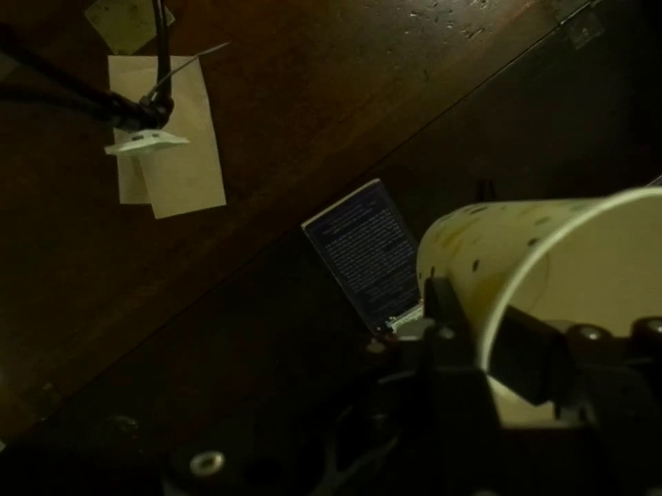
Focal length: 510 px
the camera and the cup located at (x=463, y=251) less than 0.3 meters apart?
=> Yes
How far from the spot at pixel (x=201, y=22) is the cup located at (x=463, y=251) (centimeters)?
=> 52.4 centimeters
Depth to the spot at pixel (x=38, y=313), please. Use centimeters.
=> 64.4 centimeters
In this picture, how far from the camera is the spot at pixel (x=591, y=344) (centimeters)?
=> 11.6 centimeters
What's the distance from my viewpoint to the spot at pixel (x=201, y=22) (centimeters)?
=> 58.6 centimeters
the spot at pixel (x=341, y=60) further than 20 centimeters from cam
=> Yes
